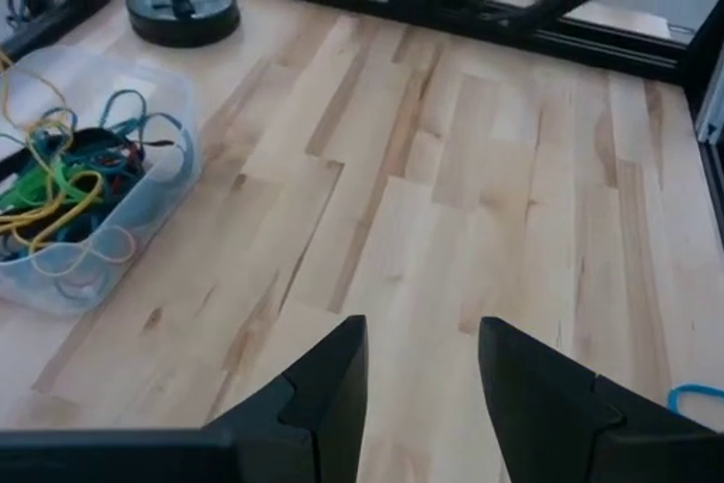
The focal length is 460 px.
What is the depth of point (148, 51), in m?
0.507
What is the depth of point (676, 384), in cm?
33.3
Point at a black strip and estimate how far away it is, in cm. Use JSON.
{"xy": [45, 30], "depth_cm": 49.1}
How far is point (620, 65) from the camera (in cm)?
56.9
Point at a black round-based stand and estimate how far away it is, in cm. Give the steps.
Location: (176, 23)
Edge pixels: (131, 23), (239, 23)
Size in the image = 239 - 131 = 108 px
Actual size ≈ 11.9 cm
Depth = focal length · actual size / size in the image = 460 · 11.9 / 108 = 50.7 cm
